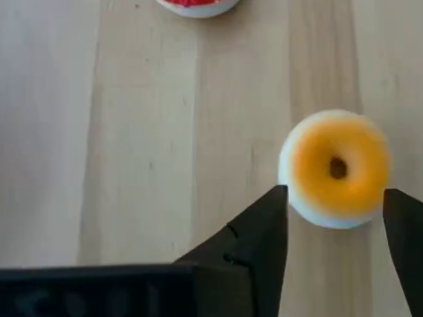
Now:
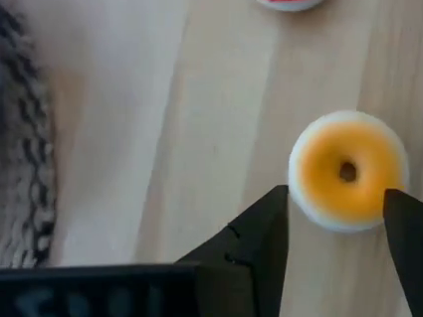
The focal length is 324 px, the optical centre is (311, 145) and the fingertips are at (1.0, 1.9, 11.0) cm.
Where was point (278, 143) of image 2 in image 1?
[220, 148]
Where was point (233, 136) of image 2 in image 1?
[170, 150]
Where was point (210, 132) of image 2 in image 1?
[144, 150]
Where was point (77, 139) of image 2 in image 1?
out of view
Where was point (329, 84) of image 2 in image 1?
[260, 84]
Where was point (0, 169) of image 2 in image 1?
out of view
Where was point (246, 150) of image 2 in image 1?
[188, 161]
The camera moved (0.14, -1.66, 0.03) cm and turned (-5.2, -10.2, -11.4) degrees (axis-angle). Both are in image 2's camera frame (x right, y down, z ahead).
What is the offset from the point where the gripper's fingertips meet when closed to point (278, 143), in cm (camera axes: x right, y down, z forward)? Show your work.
Same point in image 1: (220, 148)
Lens distortion: small
Without the rotation = (220, 148) rotated by (5.2, 10.2, 11.4) degrees = (283, 107)
Shift in y = 107 - 143 = -36 px
Pixels from centre = 107 - 145 = -38 px
Depth = (focal length · move down - pixels from centre · move ahead) / shift = (324 · (-1.66) - (-38) · 0.03) / (-36) = (-537.84 - (-1.14)) / (-36) = -536.7 / (-36) = 14.9 cm
Right of the camera = (x - centre x) · depth / focal length = (278 - 311) · 14.9 / 324 = -1.5 cm
Down from the camera = (y - centre y) · depth / focal length = (143 - 145) · 14.9 / 324 = -0.1 cm
Offset = (right, down, depth) - fingertips = (-1.5, -0.1, 14.9) - (1.0, 1.9, 11.0) = (-2.5, -2.0, 3.9) cm
Between the fingers? no
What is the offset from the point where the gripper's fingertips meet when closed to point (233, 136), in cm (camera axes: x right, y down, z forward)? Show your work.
Same point in image 1: (170, 150)
Lens distortion: small
Without the rotation = (170, 150) rotated by (5.2, 10.2, 11.4) degrees = (238, 100)
Shift in y = 100 - 136 = -36 px
Pixels from centre = 100 - 145 = -45 px
Depth = (focal length · move down - pixels from centre · move ahead) / shift = (324 · (-1.66) - (-45) · 0.03) / (-36) = (-537.84 - (-1.35)) / (-36) = -536.49 / (-36) = 14.9 cm
Right of the camera = (x - centre x) · depth / focal length = (233 - 311) · 14.9 / 324 = -3.6 cm
Down from the camera = (y - centre y) · depth / focal length = (136 - 145) · 14.9 / 324 = -0.4 cm
Offset = (right, down, depth) - fingertips = (-3.6, -0.4, 14.9) - (1.0, 1.9, 11.0) = (-4.6, -2.3, 3.9) cm
Between the fingers? no
